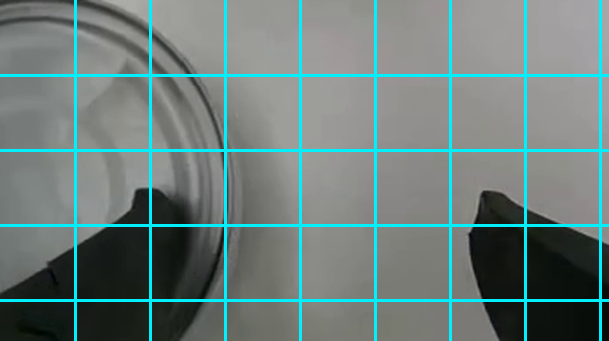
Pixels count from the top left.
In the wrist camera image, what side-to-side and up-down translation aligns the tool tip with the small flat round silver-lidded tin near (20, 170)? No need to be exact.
Left by 7 cm; up by 0 cm
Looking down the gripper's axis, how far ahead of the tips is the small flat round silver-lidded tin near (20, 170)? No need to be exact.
2 cm
